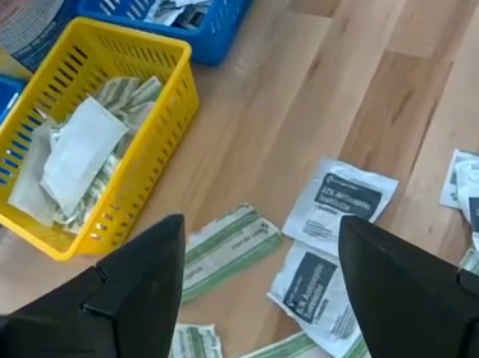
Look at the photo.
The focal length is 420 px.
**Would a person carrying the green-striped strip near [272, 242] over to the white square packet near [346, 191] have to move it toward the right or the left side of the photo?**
right

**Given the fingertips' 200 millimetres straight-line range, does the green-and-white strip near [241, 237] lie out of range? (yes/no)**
no

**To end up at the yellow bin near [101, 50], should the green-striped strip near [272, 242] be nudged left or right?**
left

